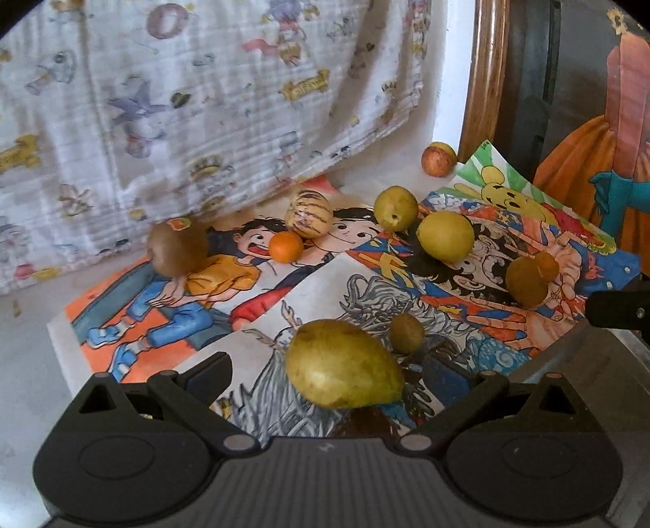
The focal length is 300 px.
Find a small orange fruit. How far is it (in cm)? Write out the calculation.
Position in the image: (285, 246)
Endpoints: (269, 247), (302, 247)
Size in pixels = 302 - 269 = 33 px
True size ≈ 3.3 cm
Distance = focal length × true size / size in pixels = 300 × 3.3 / 33 = 30.0 cm
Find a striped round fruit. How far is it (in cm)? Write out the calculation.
Position in the image: (308, 217)
Endpoints: (289, 204), (330, 225)
Size in pixels = √((330 - 289)² + (225 - 204)²) = 46 px
True size ≈ 4.9 cm
Distance = focal length × true size / size in pixels = 300 × 4.9 / 46 = 32.0 cm
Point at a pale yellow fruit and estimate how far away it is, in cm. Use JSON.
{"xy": [337, 365], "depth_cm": 15.6}
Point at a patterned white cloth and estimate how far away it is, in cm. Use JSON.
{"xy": [138, 112], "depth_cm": 18.2}
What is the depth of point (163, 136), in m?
0.209
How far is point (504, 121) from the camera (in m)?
0.599
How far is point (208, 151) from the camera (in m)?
0.250
